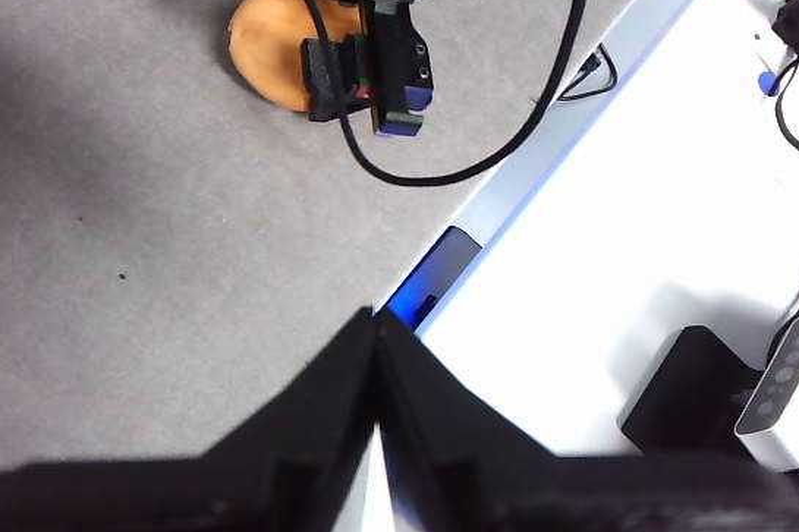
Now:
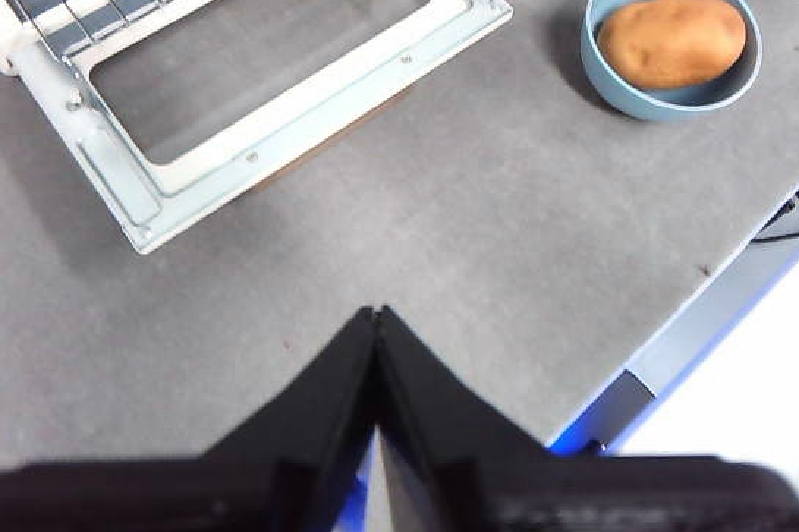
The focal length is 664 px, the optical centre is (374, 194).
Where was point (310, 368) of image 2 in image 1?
on the gripper
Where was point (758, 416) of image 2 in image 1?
[588, 240]
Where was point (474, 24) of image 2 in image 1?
out of view
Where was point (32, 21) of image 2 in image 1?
out of view
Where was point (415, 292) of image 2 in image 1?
[236, 145]
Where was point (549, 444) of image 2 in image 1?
[391, 291]
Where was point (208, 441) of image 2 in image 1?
out of view
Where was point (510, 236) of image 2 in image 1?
hidden
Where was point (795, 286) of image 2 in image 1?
[619, 113]
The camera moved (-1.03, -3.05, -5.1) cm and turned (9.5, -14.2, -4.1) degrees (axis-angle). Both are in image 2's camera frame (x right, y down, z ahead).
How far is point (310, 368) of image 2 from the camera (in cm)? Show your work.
Match in image 1: it moves with the camera, so can't triangulate
Depth by eye ≈ 10.3 cm
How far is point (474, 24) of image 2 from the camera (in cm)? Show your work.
Match in image 1: out of view, so can't triangulate
Depth by eye ≈ 45.2 cm
